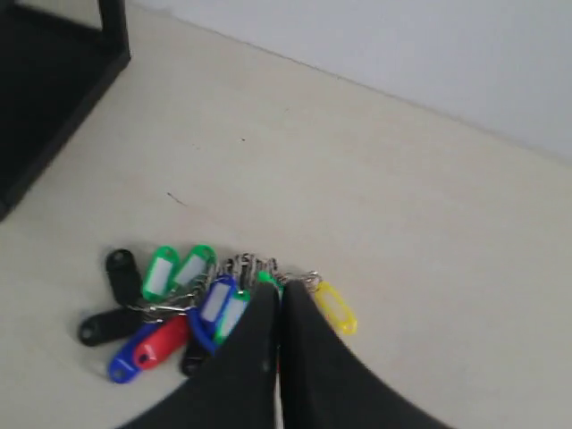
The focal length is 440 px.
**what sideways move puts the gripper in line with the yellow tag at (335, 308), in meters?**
Right by 0.05 m

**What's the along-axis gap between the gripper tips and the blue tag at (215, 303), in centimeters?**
19 cm

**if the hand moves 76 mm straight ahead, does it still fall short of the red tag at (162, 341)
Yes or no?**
Yes

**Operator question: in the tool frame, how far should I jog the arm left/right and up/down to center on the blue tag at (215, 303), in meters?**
Left by 0.05 m and down by 0.12 m

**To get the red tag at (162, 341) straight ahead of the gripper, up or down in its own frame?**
Down

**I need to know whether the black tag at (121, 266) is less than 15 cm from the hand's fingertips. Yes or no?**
No

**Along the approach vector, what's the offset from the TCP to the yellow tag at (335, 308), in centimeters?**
22 cm

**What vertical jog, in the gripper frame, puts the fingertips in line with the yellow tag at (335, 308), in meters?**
Down by 0.15 m

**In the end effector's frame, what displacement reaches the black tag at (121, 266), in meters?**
Left by 0.13 m, down by 0.10 m and forward by 0.21 m

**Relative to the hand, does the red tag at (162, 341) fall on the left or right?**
Left

